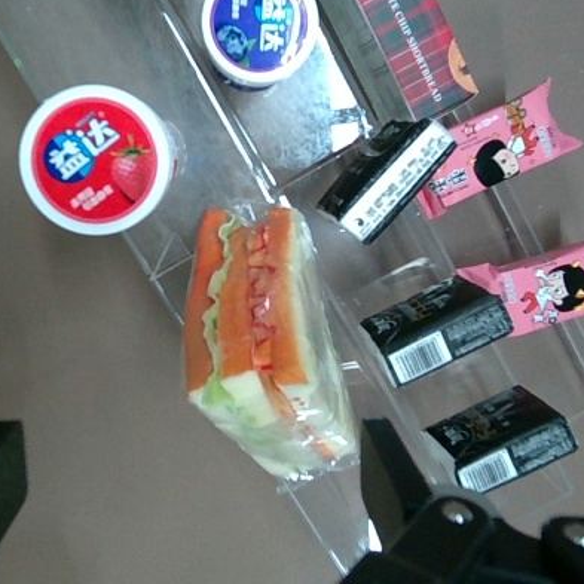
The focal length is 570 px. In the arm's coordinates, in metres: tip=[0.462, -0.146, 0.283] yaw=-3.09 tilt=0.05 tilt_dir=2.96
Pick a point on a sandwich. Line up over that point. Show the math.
Sandwich: at (262, 367)
Spot straight below the gripper: (200, 356)
Gap right in the picture ≈ 0.021 m
Gap up in the picture ≈ 0.000 m
Picture right, in the arm's axes = (cos(yaw), sin(yaw)) = (cos(-3.09), sin(-3.09)) = (-0.999, -0.052)
Picture up, in the arm's axes = (-sin(yaw), cos(yaw)) = (0.052, -0.999)
Move = gap right × picture right + gap up × picture up = 0.021 × (-0.999, -0.052) + 0.000 × (0.052, -0.999) = (-0.021, -0.001) m
New position = tip + move = (0.462, -0.146) + (-0.021, -0.001) = (0.441, -0.147) m
Distance to move = √((-0.021)² + (-0.001)²) = 0.021 m
Lined up before moving (within 0.02 m)? 0.021 ≥ 0.02, so no
